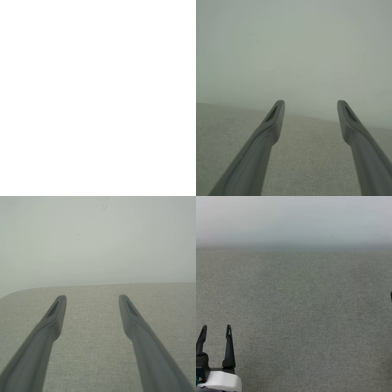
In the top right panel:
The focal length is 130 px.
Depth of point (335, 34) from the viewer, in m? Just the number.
0.471
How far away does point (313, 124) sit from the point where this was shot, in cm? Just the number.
41.3
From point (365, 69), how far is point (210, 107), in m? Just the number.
0.630
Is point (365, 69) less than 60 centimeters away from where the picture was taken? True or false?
true
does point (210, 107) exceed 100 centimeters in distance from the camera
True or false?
false
